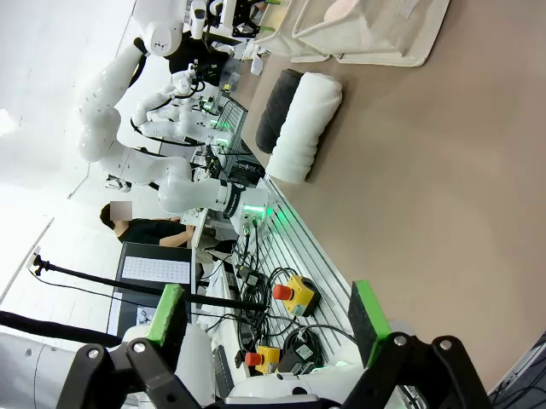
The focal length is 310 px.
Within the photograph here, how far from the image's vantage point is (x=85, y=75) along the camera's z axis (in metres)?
3.839

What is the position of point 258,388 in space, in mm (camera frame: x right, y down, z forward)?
(-22, 250, 383)

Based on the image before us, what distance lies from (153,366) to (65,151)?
18.367 ft

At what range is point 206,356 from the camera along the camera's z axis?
1.307ft

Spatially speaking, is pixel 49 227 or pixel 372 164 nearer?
pixel 372 164

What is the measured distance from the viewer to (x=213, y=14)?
0.570 m

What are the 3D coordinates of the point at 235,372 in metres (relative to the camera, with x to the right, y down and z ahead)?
(-0.134, 0.576, 0.981)

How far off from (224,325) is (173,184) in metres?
0.615

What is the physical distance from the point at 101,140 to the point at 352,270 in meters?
0.776

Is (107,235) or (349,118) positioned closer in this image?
(349,118)

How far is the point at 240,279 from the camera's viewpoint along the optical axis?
3.973 ft

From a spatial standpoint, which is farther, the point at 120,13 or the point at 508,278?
the point at 120,13

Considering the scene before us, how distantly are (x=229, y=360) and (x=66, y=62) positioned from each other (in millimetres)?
4933

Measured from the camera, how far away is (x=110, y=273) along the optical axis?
3.623 metres

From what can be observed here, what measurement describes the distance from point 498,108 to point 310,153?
0.361 meters

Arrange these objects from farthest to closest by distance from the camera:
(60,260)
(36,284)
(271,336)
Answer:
(60,260) → (36,284) → (271,336)

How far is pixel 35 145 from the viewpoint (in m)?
4.081

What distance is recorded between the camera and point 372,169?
431 millimetres

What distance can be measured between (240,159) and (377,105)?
1.809 m

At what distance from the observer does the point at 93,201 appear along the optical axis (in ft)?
15.768

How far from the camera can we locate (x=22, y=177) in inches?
166.30

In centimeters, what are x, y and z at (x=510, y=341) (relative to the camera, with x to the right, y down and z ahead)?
(20.3, 11.2, 19.0)

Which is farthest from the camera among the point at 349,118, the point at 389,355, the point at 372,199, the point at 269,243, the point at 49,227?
the point at 49,227
